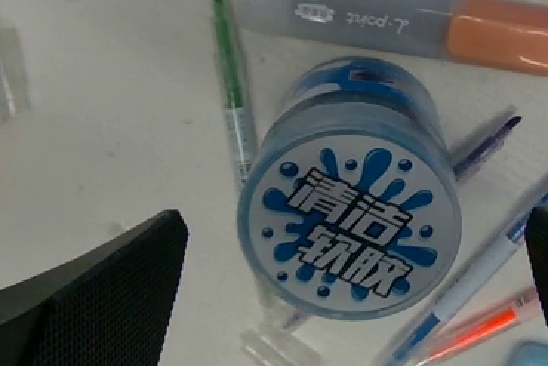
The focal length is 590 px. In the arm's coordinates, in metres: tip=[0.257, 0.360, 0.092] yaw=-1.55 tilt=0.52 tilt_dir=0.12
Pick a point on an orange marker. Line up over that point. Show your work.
Orange marker: pixel (519, 308)
Going straight down, the gripper lands at: (360, 179)
Gap right in the image: about 0.068 m
Gap up in the image: about -0.094 m
Image right, in the arm's axes = (cos(yaw), sin(yaw)) = (cos(-1.55), sin(-1.55)) = (0.021, -1.000)
Image up, in the arm's axes = (-sin(yaw), cos(yaw)) = (1.000, 0.021)
Move = gap right * image right + gap up * image up = 0.068 * (0.021, -1.000) + (-0.094) * (1.000, 0.021) = (-0.093, -0.070) m
Goal = tip + move = (0.257, 0.360) + (-0.093, -0.070) = (0.164, 0.290) m
Distance to move = sqrt((-0.093)^2 + (-0.070)^2) = 0.116 m
Lined up before moving (within 0.02 m)? 0.116 >= 0.02, so no
